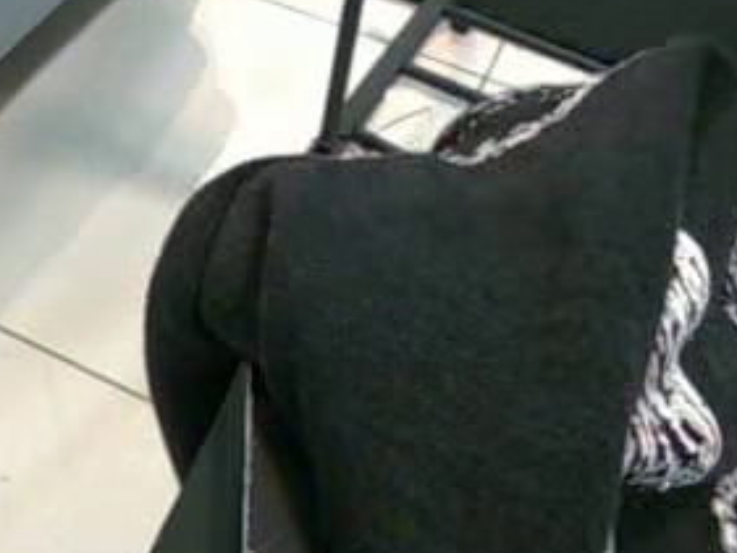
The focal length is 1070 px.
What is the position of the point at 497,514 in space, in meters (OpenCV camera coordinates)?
(0.008, 0.015, 0.072)

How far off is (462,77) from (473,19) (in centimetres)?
7.9

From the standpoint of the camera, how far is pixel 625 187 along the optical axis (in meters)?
0.09

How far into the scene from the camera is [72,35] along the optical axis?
4.018ft

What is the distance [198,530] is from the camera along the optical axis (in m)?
0.08

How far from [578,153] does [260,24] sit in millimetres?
1237

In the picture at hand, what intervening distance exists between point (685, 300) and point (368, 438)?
0.05 meters

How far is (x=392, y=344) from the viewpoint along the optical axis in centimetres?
8.3

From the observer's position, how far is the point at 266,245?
103mm

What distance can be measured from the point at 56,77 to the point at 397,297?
117.7 centimetres

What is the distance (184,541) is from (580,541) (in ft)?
0.09

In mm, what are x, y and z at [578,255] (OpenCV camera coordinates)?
(16, -2, 88)

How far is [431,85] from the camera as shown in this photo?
3.985 ft

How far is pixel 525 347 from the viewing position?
81 mm

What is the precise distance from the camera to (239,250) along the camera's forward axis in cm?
10.5

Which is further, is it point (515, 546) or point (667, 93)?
point (667, 93)

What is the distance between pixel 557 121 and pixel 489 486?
0.04 metres

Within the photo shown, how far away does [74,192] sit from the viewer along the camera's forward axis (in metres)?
1.09

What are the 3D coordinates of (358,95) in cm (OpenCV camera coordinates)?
(-1.1, -17.8, 105.3)

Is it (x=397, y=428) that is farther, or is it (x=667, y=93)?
(x=667, y=93)
